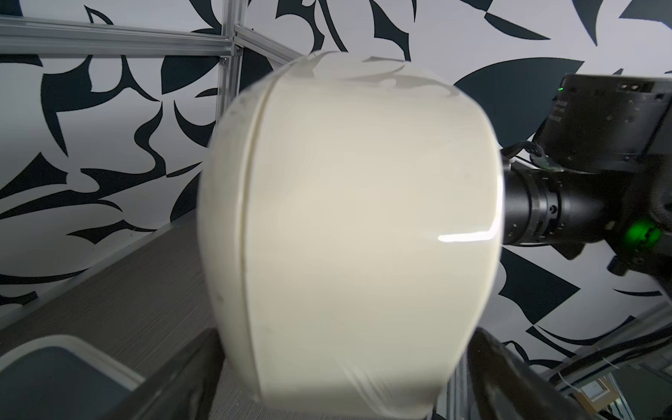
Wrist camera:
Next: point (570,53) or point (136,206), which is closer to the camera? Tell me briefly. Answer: Comparing point (570,53) with point (136,206), the nearer to the camera is point (570,53).
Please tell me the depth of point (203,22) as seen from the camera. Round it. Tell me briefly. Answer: The depth of point (203,22) is 53 centimetres.
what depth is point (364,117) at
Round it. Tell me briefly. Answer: The estimated depth of point (364,117) from the camera is 6 centimetres.
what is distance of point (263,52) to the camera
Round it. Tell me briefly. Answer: The camera sees point (263,52) at a depth of 57 centimetres.
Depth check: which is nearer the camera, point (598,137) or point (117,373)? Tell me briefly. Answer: For point (598,137) versus point (117,373), closer to the camera is point (117,373).
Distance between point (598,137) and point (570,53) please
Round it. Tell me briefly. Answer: The Euclidean distance from point (598,137) to point (570,53) measures 36 centimetres.
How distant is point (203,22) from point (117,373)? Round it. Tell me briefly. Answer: A string stretched from point (117,373) to point (203,22) would measure 62 centimetres.
